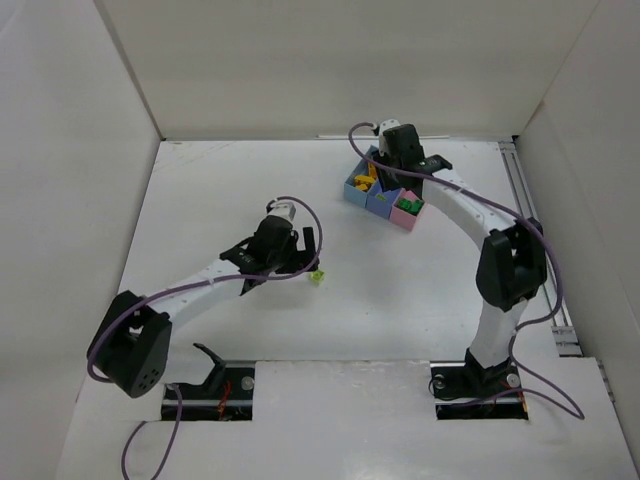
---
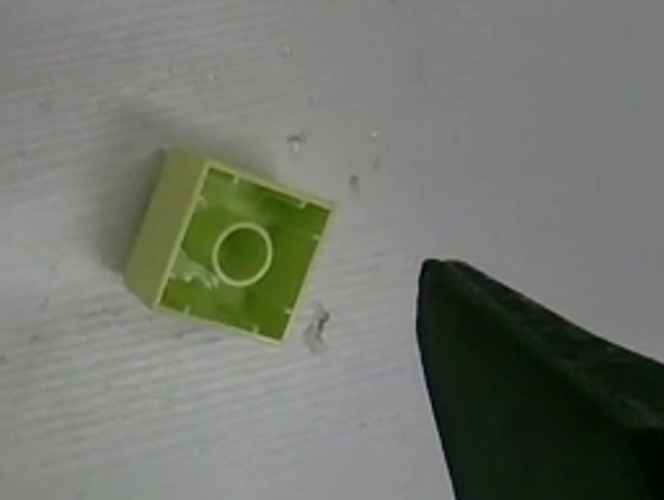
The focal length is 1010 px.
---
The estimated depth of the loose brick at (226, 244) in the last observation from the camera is 20.7 centimeters.
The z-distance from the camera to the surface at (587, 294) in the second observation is 27.9 centimeters.
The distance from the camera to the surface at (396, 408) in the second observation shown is 25.8 centimeters.
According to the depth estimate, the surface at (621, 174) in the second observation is 27.5 centimeters from the camera.
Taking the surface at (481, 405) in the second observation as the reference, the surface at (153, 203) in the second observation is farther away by 7.8 centimeters.
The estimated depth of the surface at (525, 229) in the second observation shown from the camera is 26.4 centimeters.
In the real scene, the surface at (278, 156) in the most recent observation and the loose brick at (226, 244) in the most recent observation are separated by 2.9 centimeters, point to point.
